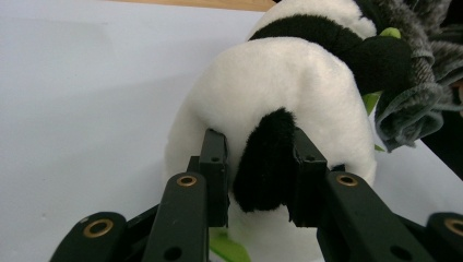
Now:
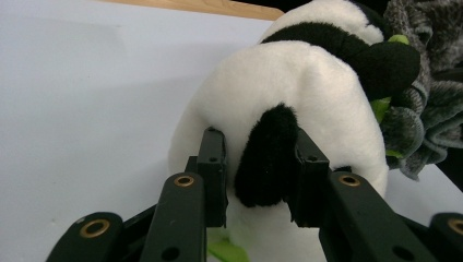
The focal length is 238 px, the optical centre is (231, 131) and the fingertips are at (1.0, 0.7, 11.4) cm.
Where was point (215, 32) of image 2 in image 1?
[205, 26]
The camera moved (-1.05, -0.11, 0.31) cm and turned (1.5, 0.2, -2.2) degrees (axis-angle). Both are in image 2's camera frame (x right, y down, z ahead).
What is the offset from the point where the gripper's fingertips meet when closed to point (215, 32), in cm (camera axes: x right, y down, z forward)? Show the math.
In image 1: (205, 26)
Lens distortion: small
Corrected for the turn = (205, 26) rotated by (-1.5, -0.2, 2.2) degrees = (208, 32)
Disparity in x = 208 - 215 = -7 px, too small to triangulate
Depth ≈ 31.8 cm
Right of the camera = (x - centre x) * depth / focal length = (215 - 231) * 31.8 / 238 = -2.1 cm
Down from the camera = (y - centre y) * depth / focal length = (32 - 131) * 31.8 / 238 = -13.2 cm
Offset = (right, down, depth) - fingertips = (-2.1, -13.2, 31.8) - (1.0, 0.7, 11.4) = (-3.1, -13.9, 20.4) cm
If I closed now, would that point be between the fingertips? no
